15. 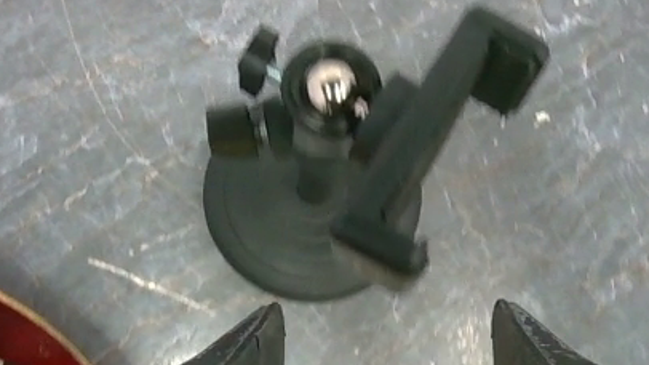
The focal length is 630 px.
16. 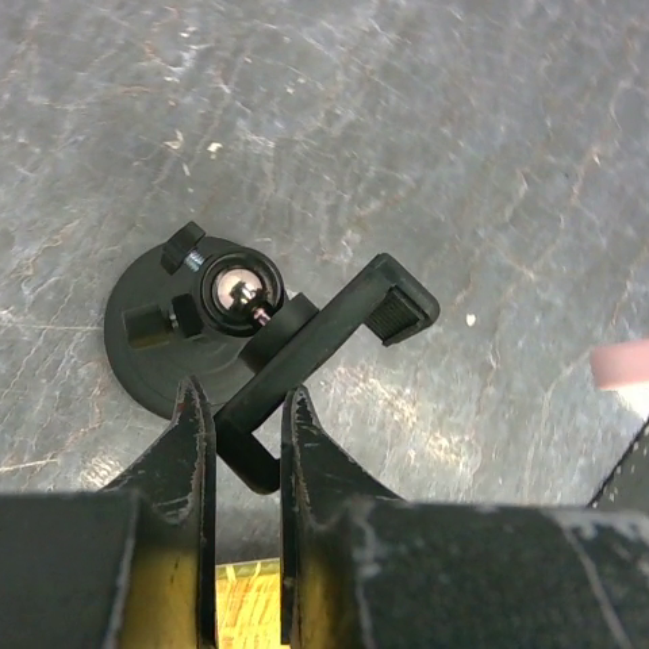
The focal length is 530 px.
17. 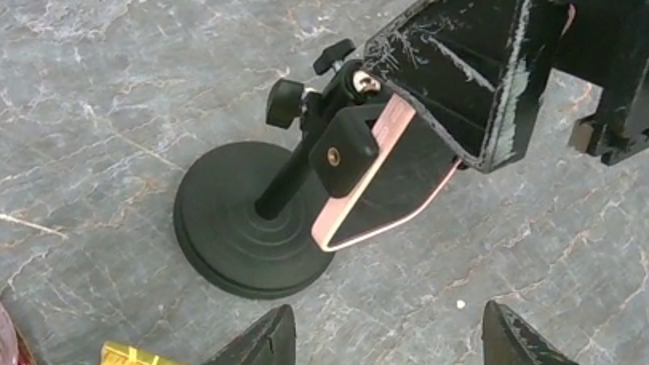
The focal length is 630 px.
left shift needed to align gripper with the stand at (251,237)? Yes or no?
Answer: Yes.
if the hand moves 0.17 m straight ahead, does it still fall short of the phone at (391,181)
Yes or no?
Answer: No.
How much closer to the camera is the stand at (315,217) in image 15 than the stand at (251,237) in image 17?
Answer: 0.092 m.
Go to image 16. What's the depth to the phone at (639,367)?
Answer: About 0.135 m.
